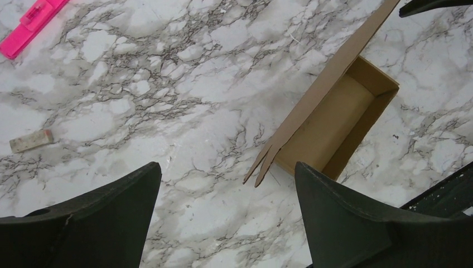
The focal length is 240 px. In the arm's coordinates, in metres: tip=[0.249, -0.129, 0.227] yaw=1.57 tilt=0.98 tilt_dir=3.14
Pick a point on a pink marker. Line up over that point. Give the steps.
Pink marker: pixel (35, 24)
Where the gripper would land: (233, 164)
Offset right in the picture ≈ -0.295 m
Offset up in the picture ≈ 0.211 m
Picture right, in the arm's axes = (cos(yaw), sin(yaw)) = (cos(1.57), sin(1.57)) = (0.001, 1.000)
Picture up, in the arm's axes = (-sin(yaw), cos(yaw)) = (-1.000, 0.001)
Move = offset right × picture right + offset up × picture up = -0.295 × (0.001, 1.000) + 0.211 × (-1.000, 0.001) = (-0.211, -0.295) m
Target = tip + move = (0.249, -0.129) + (-0.211, -0.295) = (0.038, -0.424) m
Length of the move = √((-0.211)² + (-0.295)²) = 0.363 m
Lined up before moving (within 0.02 m)? 0.363 ≥ 0.02, so no
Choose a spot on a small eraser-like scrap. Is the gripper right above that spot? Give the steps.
Small eraser-like scrap: pixel (40, 138)
Where the gripper would land: (233, 164)
Offset right in the picture ≈ -0.282 m
Offset up in the picture ≈ 0.040 m
Picture right, in the arm's axes = (cos(yaw), sin(yaw)) = (cos(1.57), sin(1.57)) = (0.001, 1.000)
Picture up, in the arm's axes = (-sin(yaw), cos(yaw)) = (-1.000, 0.001)
Move = offset right × picture right + offset up × picture up = -0.282 × (0.001, 1.000) + 0.040 × (-1.000, 0.001) = (-0.040, -0.282) m
Target = tip + move = (0.249, -0.129) + (-0.040, -0.282) = (0.209, -0.411) m
Length of the move = √((-0.040)² + (-0.282)²) = 0.285 m
Lined up (within 0.02 m)? 0.285 ≥ 0.02, so no
